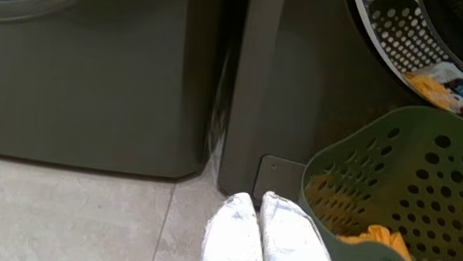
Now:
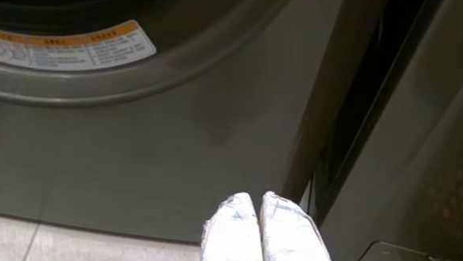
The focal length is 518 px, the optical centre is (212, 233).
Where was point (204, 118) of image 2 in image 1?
[108, 35]
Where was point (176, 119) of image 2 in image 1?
[87, 36]
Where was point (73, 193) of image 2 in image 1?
[13, 119]
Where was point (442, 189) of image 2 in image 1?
[300, 94]
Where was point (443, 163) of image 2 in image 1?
[294, 66]
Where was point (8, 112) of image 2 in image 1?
out of view
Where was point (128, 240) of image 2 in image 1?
[64, 173]
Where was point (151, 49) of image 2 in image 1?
out of view
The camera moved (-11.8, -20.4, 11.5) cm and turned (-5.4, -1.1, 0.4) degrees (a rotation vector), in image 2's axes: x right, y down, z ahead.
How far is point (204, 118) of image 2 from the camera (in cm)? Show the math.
Match in image 1: (108, 35)
Lens distortion: small
With the camera's turn undone = (108, 35) rotated by (5.4, 1.1, -0.4) degrees = (113, -22)
Parallax in y = -22 - 118 = -140 px
Pixels from centre = -22 - 233 = -255 px
Depth = (focal length * move down - pixels from centre * move ahead) / parallax = (518 * (-20.4) - (-255) * 11.5) / (-140) = (-10567.2 - (-2932.5)) / (-140) = -7634.7 / (-140) = 54.5 cm
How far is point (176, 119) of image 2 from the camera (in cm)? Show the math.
Match in image 1: (87, 36)
Lens distortion: small
With the camera's turn undone = (87, 36) rotated by (5.4, 1.1, -0.4) degrees = (91, -20)
Parallax in y = -20 - 119 = -139 px
Pixels from centre = -20 - 233 = -253 px
Depth = (focal length * move down - pixels from centre * move ahead) / parallax = (518 * (-20.4) - (-253) * 11.5) / (-139) = (-10567.2 - (-2909.5)) / (-139) = -7657.7 / (-139) = 55.1 cm
